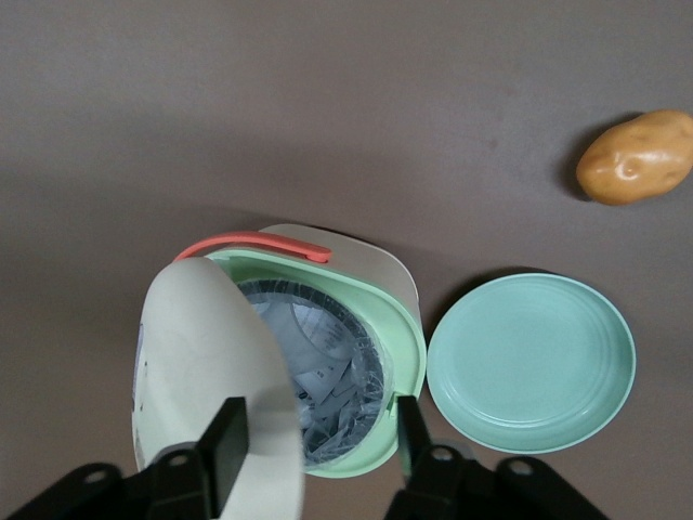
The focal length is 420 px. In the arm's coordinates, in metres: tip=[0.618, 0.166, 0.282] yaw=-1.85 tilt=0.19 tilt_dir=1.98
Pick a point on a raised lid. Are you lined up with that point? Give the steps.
Raised lid: pixel (211, 369)
Going straight down, the gripper lands at: (364, 296)
Offset right in the image ≈ -0.050 m
Offset up in the image ≈ 0.004 m
Image right, in the arm's axes = (cos(yaw), sin(yaw)) = (cos(-1.85), sin(-1.85)) = (-0.276, -0.961)
Image up, in the arm's axes = (-sin(yaw), cos(yaw)) = (0.961, -0.276)
Move = offset right · image right + offset up · image up = -0.050 · (-0.276, -0.961) + 0.004 · (0.961, -0.276) = (0.018, 0.047) m
Goal = tip + move = (0.618, 0.166) + (0.018, 0.047) = (0.636, 0.213) m
Distance to move = √(0.018² + 0.047²) = 0.050 m
Lined up (within 0.02 m)? 0.050 ≥ 0.02, so no
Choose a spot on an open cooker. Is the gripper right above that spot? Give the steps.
Open cooker: pixel (401, 314)
Going straight down, the gripper lands at: (364, 296)
Offset right in the image ≈ 0.023 m
Offset up in the image ≈ -0.012 m
Image right, in the arm's axes = (cos(yaw), sin(yaw)) = (cos(-1.85), sin(-1.85)) = (-0.276, -0.961)
Image up, in the arm's axes = (-sin(yaw), cos(yaw)) = (0.961, -0.276)
Move = offset right · image right + offset up · image up = 0.023 · (-0.276, -0.961) + (-0.012) · (0.961, -0.276) = (-0.018, -0.019) m
Goal = tip + move = (0.618, 0.166) + (-0.018, -0.019) = (0.600, 0.147) m
Distance to move = √((-0.018)² + (-0.019)²) = 0.026 m
Lined up (within 0.02 m)? 0.026 ≥ 0.02, so no
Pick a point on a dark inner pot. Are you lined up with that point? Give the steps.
Dark inner pot: pixel (326, 374)
Going straight down, the gripper lands at: (364, 296)
Offset right in the image ≈ -0.028 m
Offset up in the image ≈ -0.059 m
Image right, in the arm's axes = (cos(yaw), sin(yaw)) = (cos(-1.85), sin(-1.85)) = (-0.276, -0.961)
Image up, in the arm's axes = (-sin(yaw), cos(yaw)) = (0.961, -0.276)
Move = offset right · image right + offset up · image up = -0.028 · (-0.276, -0.961) + (-0.059) · (0.961, -0.276) = (-0.049, 0.043) m
Goal = tip + move = (0.618, 0.166) + (-0.049, 0.043) = (0.569, 0.209) m
Distance to move = √((-0.049)² + 0.043²) = 0.065 m
Lined up (within 0.02 m)? 0.065 ≥ 0.02, so no
